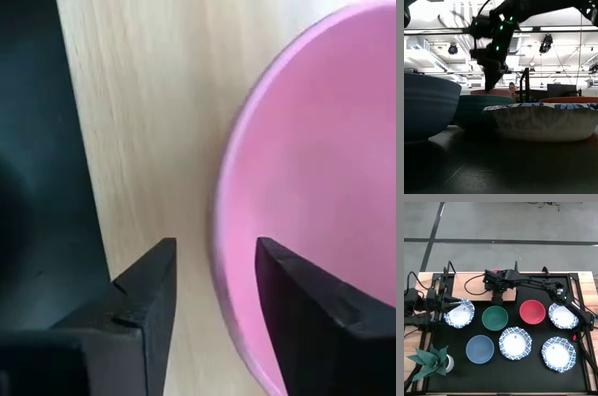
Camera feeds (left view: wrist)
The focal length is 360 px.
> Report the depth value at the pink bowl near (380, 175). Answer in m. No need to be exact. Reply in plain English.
Somewhere near 0.16 meters.
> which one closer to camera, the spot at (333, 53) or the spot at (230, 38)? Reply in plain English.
The spot at (333, 53).
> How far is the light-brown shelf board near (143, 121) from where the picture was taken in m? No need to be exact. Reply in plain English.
Close to 0.17 meters.
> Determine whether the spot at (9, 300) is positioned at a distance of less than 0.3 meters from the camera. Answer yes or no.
yes
